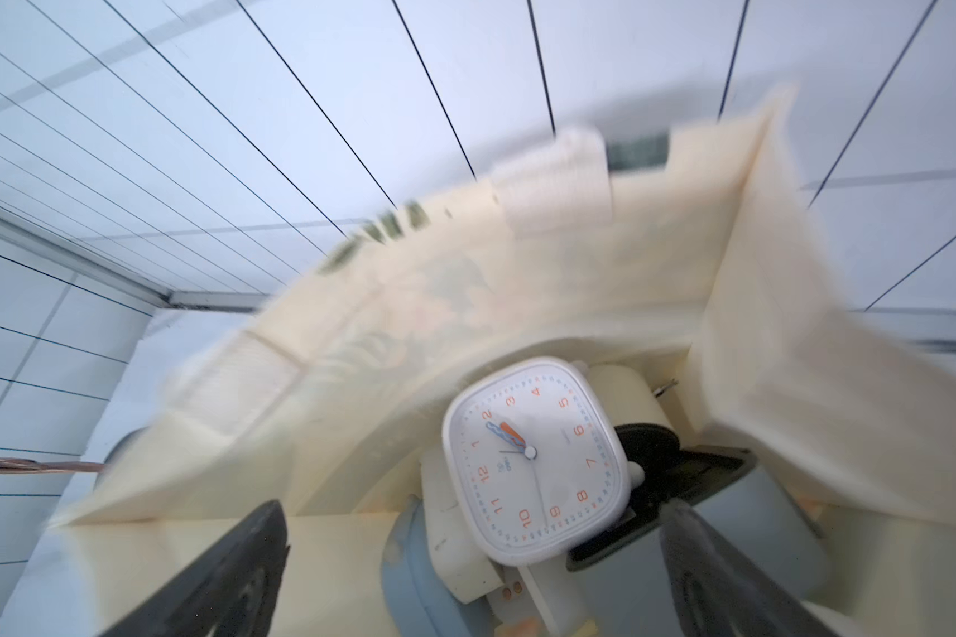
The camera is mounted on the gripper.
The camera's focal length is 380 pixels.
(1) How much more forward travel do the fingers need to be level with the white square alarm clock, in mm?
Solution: 70
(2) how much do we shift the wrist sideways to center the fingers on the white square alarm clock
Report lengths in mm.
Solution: right: 29
